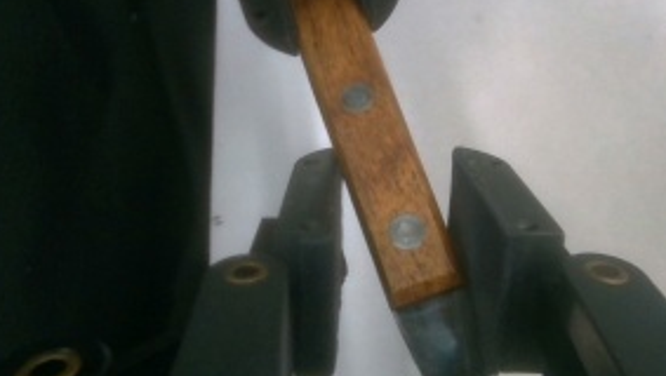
- Distance, the handle seen at <361, 109> to the dark blade seen at <436, 344>? In mm, please.
= 42
- Distance from point <189, 29> to point <469, 210>? In mm, please.
= 188
- closer to camera: point <469, 210> or point <189, 29>?
= point <469, 210>
- I want to know how far point <471, 363> is from the camera. In mm, please.
= 73
- Say the depth of the handle seen at <361, 109>. In mm, please.
= 91
- Need depth of the dark blade seen at <436, 344> from the camera. In mm, please.
= 72
- I want to know how far point <427, 163> is from the camera. In mm, please.
= 151
- distance from camera to point <177, 62>? In mm, please.
= 218
